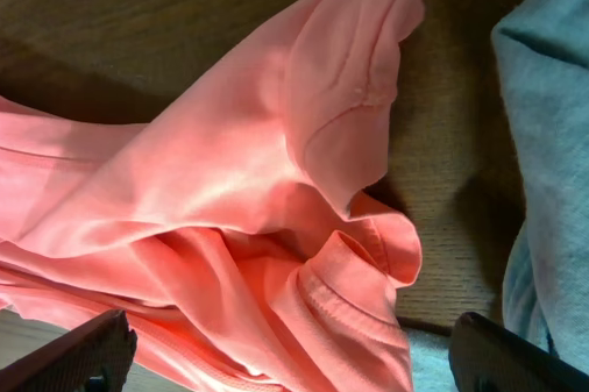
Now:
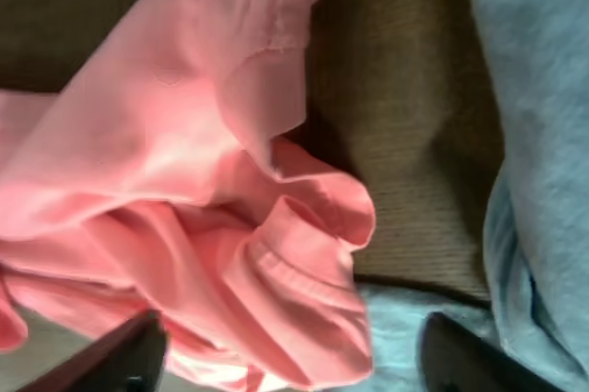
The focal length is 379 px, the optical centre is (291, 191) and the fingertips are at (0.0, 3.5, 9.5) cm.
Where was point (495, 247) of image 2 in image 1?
[513, 302]
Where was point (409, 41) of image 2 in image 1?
[440, 105]
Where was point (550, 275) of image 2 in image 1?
[567, 335]
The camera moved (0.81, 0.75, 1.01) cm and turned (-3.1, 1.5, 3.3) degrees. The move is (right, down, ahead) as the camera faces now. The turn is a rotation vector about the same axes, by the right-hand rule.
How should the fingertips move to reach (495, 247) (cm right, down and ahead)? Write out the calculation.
Same point in image 1: (513, 302)
Lens distortion: small
Without the rotation = (513, 302) rotated by (3.1, -1.5, -3.3) degrees = (502, 266)
Shift in y = 266 - 247 = 19 px
Pixels from centre = 266 - 191 = 75 px
Depth = (focal length * move down - pixels from centre * move ahead) / shift = (379 * 0.75 - 75 * 1.01) / 19 = (284.25 - 75.75) / 19 = 208.5 / 19 = 11.0 cm
Right of the camera = (x - centre x) * depth / focal length = (495 - 291) * 11.0 / 379 = 5.9 cm
Down from the camera = (y - centre y) * depth / focal length = (247 - 191) * 11.0 / 379 = 1.6 cm
From the fingertips = (right, down, depth) - fingertips = (5.9, 1.6, 11.0) - (0.0, 3.5, 9.5) = (5.9, -1.9, 1.5) cm
Between the fingers? no
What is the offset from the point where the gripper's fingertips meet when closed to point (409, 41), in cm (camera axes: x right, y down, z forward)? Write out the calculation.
Same point in image 1: (440, 105)
Lens distortion: small
Without the rotation = (440, 105) rotated by (3.1, -1.5, -3.3) degrees = (425, 76)
Shift in y = 76 - 41 = 35 px
Pixels from centre = 76 - 191 = -115 px
Depth = (focal length * move down - pixels from centre * move ahead) / shift = (379 * 0.75 - (-115) * 1.01) / 35 = (284.25 - (-116.15)) / 35 = 400.4 / 35 = 11.4 cm
Right of the camera = (x - centre x) * depth / focal length = (409 - 291) * 11.4 / 379 = 3.5 cm
Down from the camera = (y - centre y) * depth / focal length = (41 - 191) * 11.4 / 379 = -4.5 cm
From the fingertips = (right, down, depth) - fingertips = (3.5, -4.5, 11.4) - (0.0, 3.5, 9.5) = (3.5, -8.0, 1.9) cm
Between the fingers? no
